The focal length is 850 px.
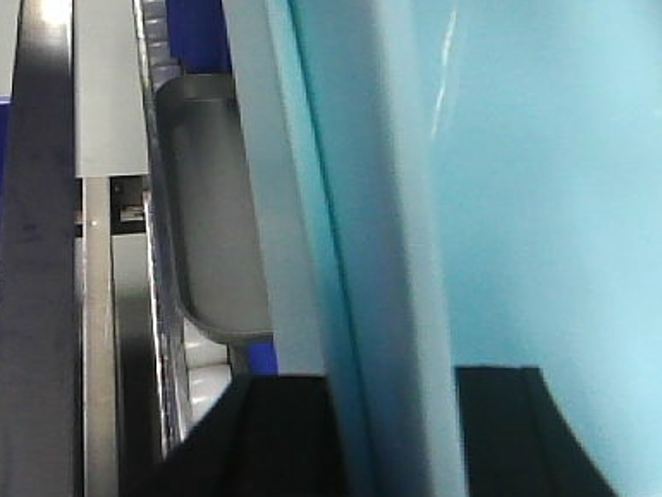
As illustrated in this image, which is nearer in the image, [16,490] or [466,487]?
[466,487]

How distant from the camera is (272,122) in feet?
0.41

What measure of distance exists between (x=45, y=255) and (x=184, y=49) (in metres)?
0.24

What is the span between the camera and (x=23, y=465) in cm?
38.4

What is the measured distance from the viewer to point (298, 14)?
10.8 centimetres

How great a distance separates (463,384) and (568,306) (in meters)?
0.12

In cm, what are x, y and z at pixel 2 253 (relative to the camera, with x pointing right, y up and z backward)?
(-17.2, -0.2, -46.0)

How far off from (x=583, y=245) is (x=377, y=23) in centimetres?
14.0

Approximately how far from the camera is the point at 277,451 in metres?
0.10

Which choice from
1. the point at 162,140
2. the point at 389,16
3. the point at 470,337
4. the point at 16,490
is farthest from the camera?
the point at 162,140

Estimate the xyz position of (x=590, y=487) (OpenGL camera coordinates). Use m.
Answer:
(0.026, -0.024, -0.087)

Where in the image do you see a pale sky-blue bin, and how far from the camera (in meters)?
(647,114), 0.208 meters

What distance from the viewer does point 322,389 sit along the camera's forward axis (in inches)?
4.17

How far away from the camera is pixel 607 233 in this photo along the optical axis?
0.686 feet

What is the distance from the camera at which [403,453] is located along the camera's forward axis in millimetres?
90

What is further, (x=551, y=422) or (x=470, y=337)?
(x=470, y=337)

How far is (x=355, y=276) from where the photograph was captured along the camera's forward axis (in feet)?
0.32

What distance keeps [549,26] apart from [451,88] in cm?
3.0
